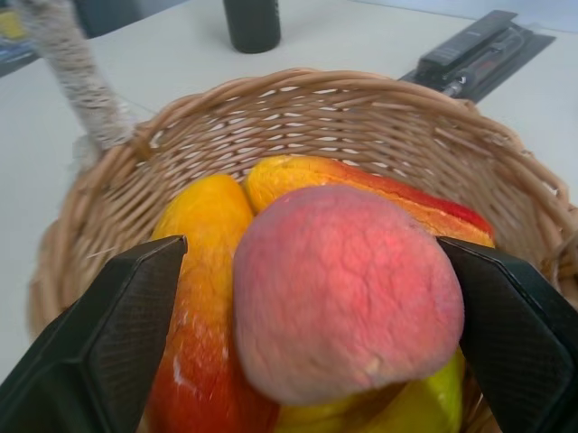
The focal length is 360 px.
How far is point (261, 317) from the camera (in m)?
0.09
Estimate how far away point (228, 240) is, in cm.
13.2
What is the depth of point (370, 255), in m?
0.08
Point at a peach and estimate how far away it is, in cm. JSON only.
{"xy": [348, 302], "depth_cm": 7.3}
